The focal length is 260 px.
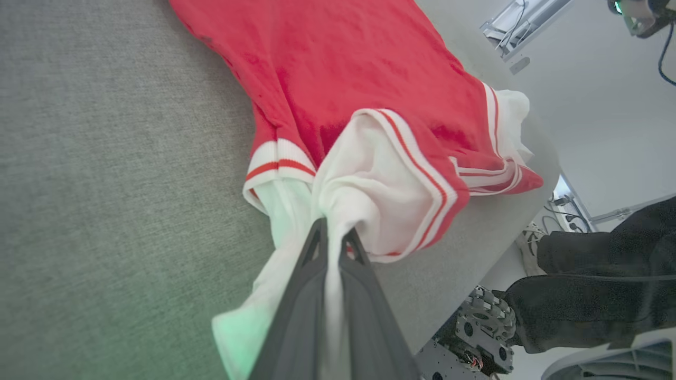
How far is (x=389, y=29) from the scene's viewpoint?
27.3 centimetres

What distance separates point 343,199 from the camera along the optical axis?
0.093 metres

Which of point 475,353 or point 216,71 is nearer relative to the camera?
point 216,71

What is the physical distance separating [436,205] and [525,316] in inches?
27.02

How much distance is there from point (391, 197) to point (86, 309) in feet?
0.410

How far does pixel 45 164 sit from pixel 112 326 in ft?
0.236

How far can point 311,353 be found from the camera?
0.183 feet

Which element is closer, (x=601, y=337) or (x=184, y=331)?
(x=184, y=331)

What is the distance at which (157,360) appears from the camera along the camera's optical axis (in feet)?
0.336

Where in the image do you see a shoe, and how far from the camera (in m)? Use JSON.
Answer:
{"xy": [528, 243], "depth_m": 1.013}

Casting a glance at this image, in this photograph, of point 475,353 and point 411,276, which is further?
point 475,353

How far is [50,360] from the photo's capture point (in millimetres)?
86

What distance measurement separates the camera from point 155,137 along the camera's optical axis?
0.418 ft

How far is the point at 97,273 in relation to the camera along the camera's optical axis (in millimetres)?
101

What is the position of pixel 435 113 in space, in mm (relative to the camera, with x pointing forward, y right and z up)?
(241, 92, 63)

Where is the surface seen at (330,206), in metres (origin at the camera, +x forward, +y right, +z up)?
(0.093, -0.002, -0.009)

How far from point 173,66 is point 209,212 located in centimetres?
8.6

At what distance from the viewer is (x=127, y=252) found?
4.27 inches
